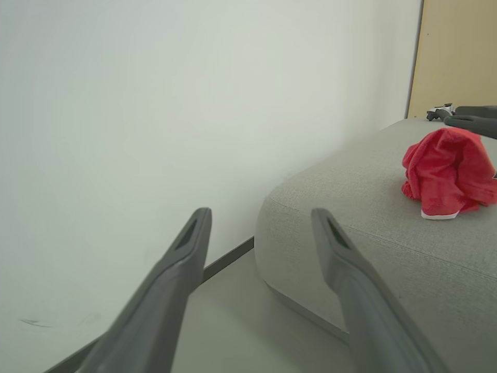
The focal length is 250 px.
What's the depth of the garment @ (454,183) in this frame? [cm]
38.2 cm
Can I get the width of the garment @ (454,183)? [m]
0.144 m
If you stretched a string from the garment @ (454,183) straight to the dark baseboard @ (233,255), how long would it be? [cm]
71.9 cm
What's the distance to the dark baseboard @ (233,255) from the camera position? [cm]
92.0 cm
